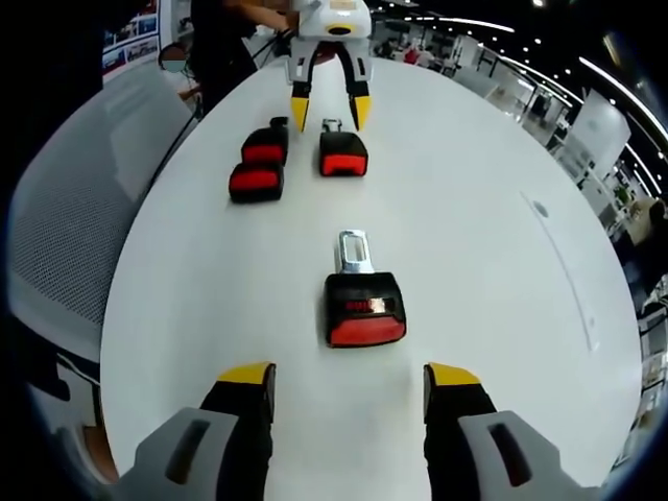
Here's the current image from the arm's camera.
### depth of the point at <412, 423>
Approximately 115mm

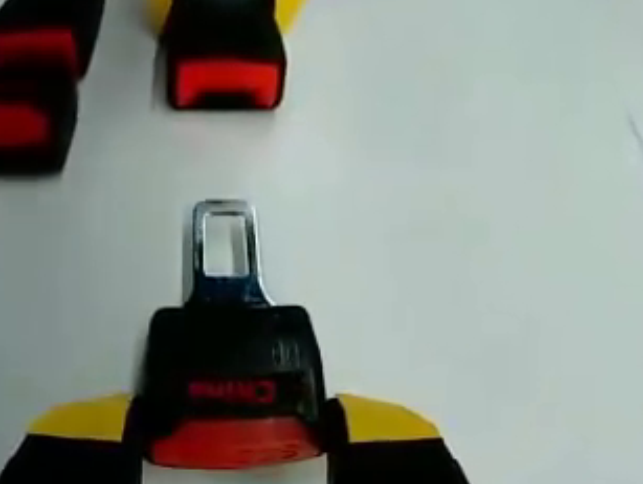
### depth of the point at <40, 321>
Approximately 125mm

